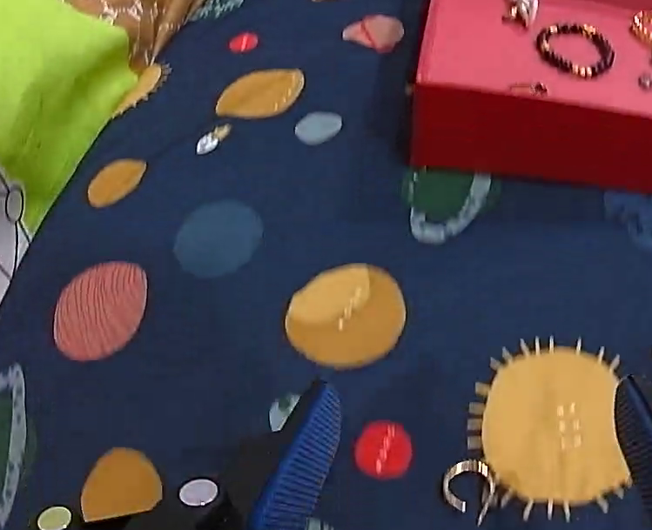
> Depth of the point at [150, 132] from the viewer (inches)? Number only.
11.3
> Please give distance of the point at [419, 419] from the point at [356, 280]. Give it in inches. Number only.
2.5
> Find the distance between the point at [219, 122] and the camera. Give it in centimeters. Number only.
28.7
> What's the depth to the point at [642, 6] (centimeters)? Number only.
34.9
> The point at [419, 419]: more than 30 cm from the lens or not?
No
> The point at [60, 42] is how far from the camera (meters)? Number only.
0.262
